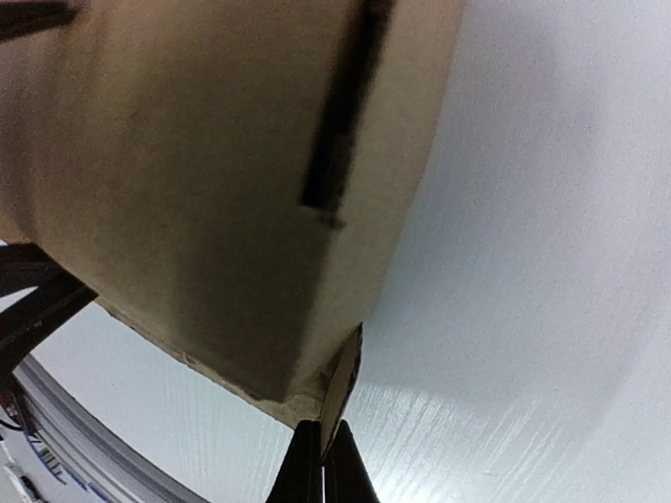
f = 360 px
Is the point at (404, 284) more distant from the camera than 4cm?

Yes

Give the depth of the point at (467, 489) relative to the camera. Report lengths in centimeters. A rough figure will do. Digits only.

10

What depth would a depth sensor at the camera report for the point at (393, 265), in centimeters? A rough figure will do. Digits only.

10

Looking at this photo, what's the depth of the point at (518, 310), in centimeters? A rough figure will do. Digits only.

9

